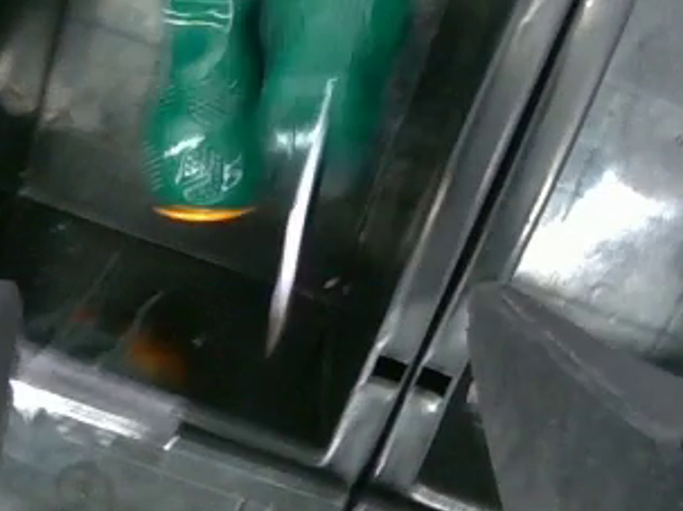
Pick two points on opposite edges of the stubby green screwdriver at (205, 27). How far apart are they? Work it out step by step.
Physical size ≈ 2.3 cm
Edges: (165, 27), (255, 27)
Apparent size = 255 - 165 = 90 px
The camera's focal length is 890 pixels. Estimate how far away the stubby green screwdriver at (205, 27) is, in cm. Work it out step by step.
Distance from the camera = focal length · physical size / apparent size = 890 · 2.3 / 90 = 22.7 cm
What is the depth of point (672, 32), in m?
0.233
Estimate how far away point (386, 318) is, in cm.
18.2
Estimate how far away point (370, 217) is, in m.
0.244
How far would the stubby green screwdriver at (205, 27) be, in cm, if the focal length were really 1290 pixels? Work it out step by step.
Distance from the camera = focal length · physical size / apparent size = 1290 · 2.3 / 90 = 33.0 cm
